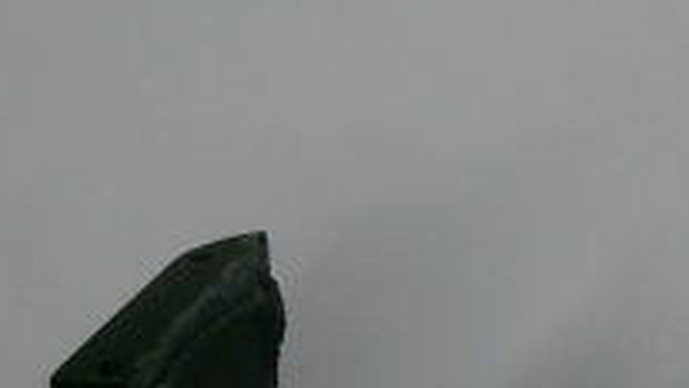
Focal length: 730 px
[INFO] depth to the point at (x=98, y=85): 0.237 m.
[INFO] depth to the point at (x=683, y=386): 0.166 m.
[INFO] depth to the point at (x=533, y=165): 0.210 m.
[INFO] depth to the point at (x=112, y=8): 0.259 m.
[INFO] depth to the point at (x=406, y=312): 0.183 m.
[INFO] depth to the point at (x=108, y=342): 0.075 m.
